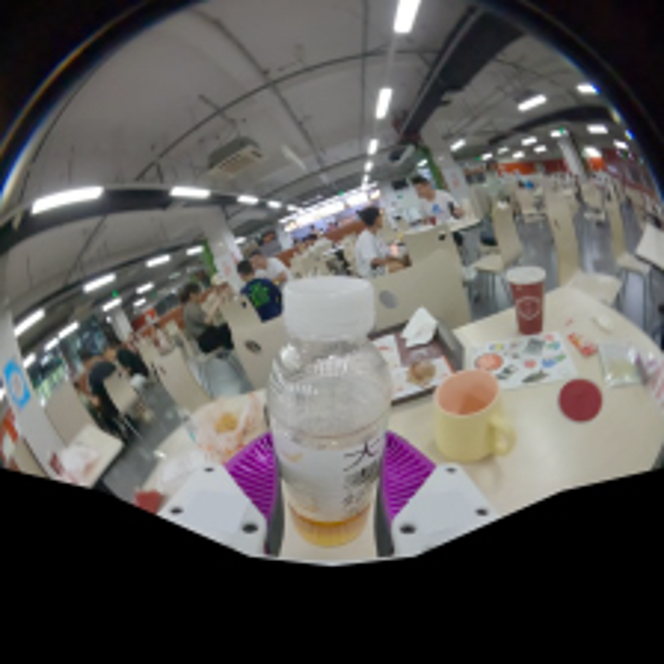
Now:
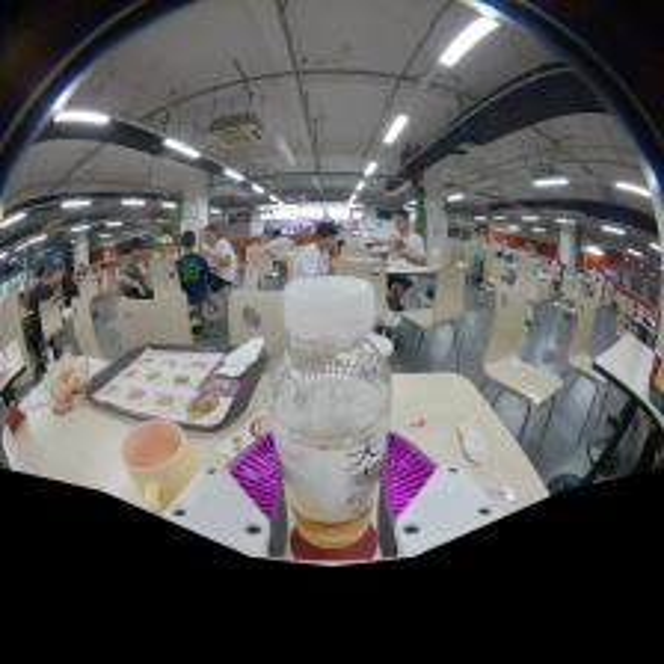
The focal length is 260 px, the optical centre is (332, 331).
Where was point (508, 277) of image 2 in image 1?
[536, 203]
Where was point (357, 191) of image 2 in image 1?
[367, 172]
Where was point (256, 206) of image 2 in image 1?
[277, 221]
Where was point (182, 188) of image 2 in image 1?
[201, 230]
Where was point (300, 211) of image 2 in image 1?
[321, 211]
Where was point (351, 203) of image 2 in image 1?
[364, 185]
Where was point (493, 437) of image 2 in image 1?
[609, 315]
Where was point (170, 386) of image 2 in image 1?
hidden
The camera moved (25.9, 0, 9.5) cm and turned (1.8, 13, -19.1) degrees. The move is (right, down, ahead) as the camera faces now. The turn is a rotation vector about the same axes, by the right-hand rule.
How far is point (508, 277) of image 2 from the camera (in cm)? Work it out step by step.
In image 1: (536, 203)
Lens distortion: too large to triangulate
Depth ~ 397.8 cm
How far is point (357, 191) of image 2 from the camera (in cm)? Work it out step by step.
In image 1: (367, 172)
Lens distortion: too large to triangulate
Depth ~ 716.1 cm
